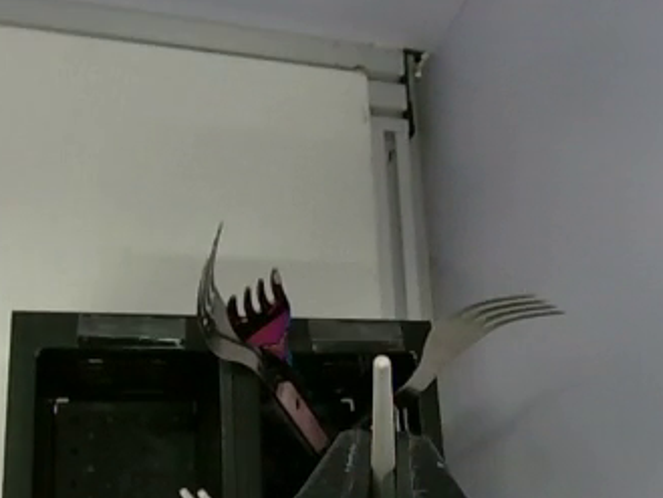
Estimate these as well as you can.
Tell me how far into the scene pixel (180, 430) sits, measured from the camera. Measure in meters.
0.436 m

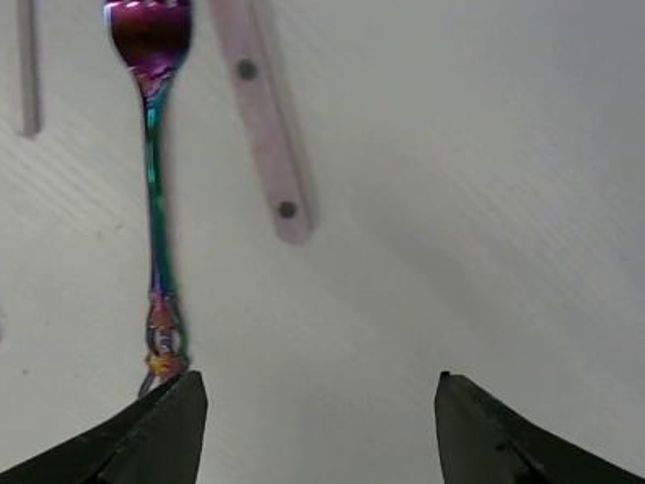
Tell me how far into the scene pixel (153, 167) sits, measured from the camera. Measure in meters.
0.217 m

